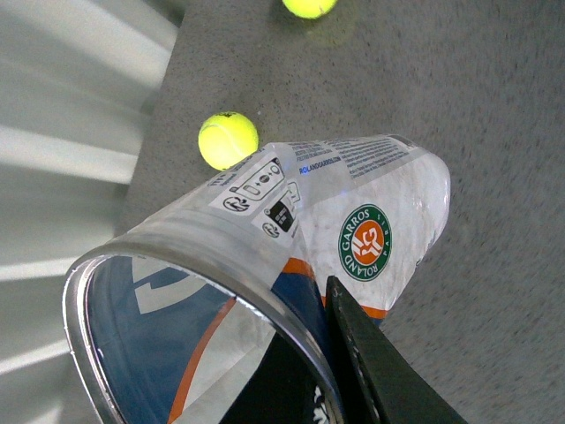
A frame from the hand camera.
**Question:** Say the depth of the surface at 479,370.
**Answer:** 31.5 cm

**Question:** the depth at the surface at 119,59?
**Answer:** 46.4 cm

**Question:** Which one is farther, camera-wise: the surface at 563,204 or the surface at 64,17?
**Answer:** the surface at 64,17

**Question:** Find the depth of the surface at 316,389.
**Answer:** 7.2 cm

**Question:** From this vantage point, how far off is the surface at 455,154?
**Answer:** 32.8 cm

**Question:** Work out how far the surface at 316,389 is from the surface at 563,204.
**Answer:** 31.5 cm

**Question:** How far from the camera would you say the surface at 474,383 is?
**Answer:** 31.7 cm

